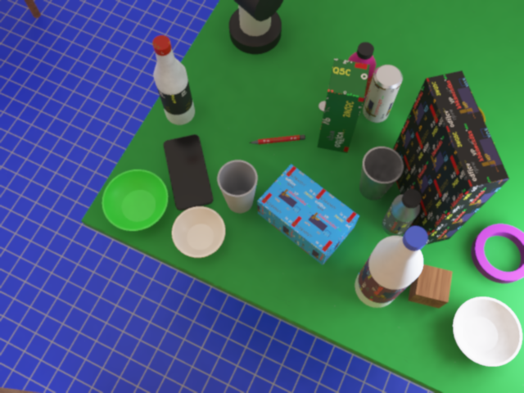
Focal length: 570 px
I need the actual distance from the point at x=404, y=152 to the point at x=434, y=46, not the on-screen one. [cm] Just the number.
33.8

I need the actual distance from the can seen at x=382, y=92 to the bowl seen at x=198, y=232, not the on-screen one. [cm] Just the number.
43.0

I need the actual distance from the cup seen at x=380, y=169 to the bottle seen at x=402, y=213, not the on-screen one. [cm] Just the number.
13.7

